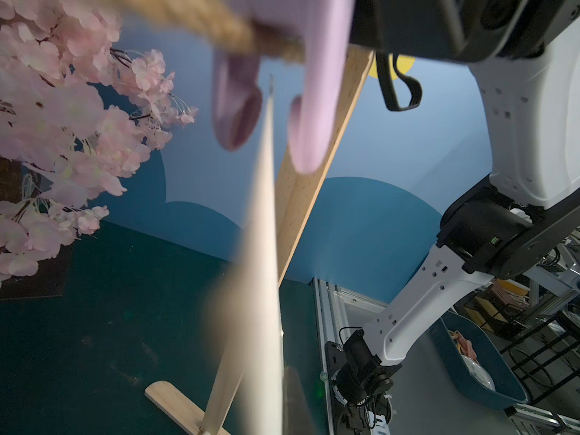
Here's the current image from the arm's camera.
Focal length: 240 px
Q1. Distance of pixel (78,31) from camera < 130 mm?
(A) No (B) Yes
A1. A

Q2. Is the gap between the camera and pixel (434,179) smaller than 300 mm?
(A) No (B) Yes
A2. A

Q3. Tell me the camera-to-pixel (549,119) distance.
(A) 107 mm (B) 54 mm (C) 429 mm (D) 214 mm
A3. D

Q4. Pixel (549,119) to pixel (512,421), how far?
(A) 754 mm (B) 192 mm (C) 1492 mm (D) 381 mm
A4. A

